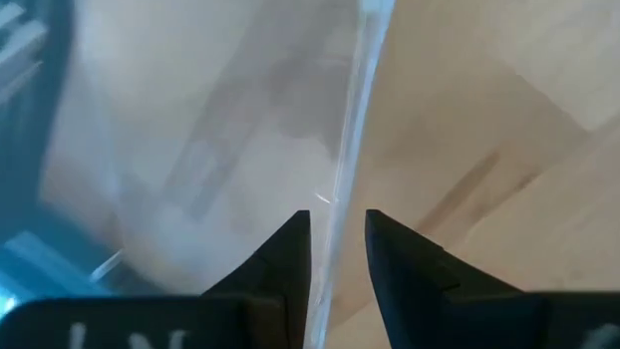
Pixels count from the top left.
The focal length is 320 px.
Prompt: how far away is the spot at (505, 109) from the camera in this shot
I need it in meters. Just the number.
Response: 0.134

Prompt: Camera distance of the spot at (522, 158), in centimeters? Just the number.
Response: 13.9

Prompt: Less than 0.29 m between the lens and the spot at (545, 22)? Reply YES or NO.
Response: YES

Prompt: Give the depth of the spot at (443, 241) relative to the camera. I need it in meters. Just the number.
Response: 0.167

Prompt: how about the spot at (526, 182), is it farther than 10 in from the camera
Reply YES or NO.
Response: NO

